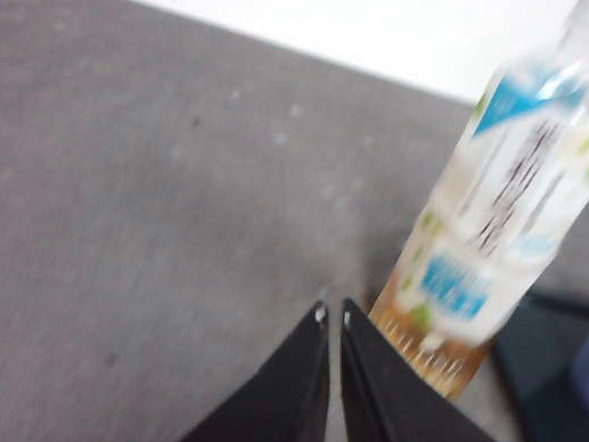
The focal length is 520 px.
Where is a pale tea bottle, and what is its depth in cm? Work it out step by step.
Position in the image: (509, 204)
Endpoints: (461, 139), (578, 215)
Size in the image = sqrt((578 - 461)**2 + (215 - 139)**2) = 140 px
Real size ~ 5.8 cm
Distance from the camera = focal length * real size / size in the image = 520 * 5.8 / 140 = 21.5 cm
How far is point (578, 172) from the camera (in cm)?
20.2
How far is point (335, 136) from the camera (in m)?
0.531
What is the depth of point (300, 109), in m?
0.557
